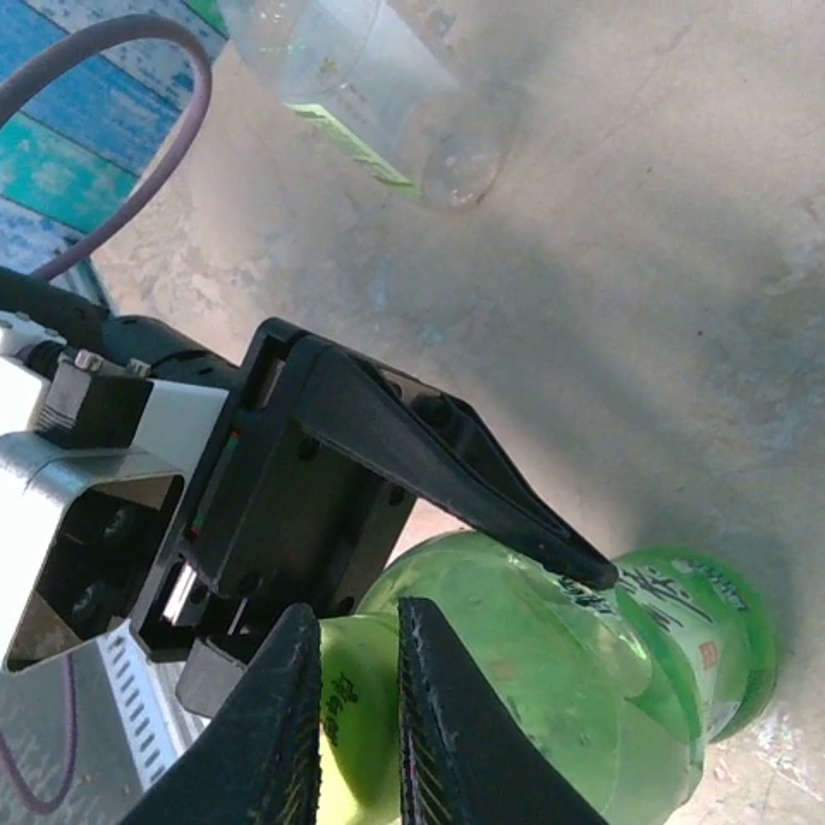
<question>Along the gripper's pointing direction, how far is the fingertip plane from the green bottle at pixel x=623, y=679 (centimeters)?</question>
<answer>Estimated 1.6 cm.</answer>
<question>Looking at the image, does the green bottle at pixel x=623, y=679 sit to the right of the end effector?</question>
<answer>Yes</answer>
